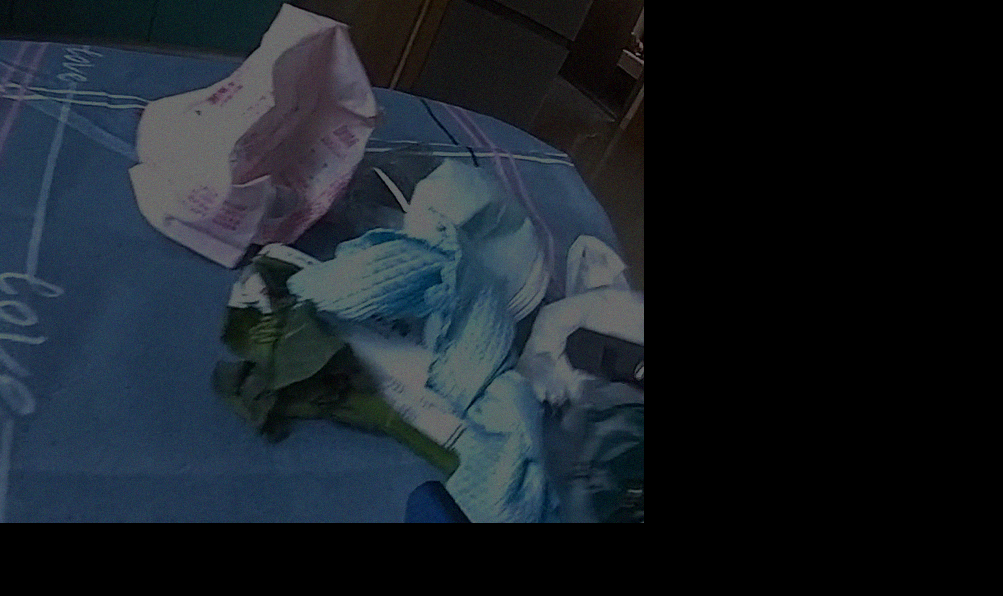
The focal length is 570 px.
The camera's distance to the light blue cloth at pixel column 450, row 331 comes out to 7 inches.
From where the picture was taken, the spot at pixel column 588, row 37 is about 171 inches away.
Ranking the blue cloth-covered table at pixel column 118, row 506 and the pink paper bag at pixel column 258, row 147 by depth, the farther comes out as the pink paper bag.
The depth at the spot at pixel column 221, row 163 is 9 inches.
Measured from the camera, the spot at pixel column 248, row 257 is 10 inches away.
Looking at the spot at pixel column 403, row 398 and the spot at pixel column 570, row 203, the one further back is the spot at pixel column 570, row 203.
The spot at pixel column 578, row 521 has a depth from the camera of 7 inches.
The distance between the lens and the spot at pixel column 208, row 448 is 7 inches.
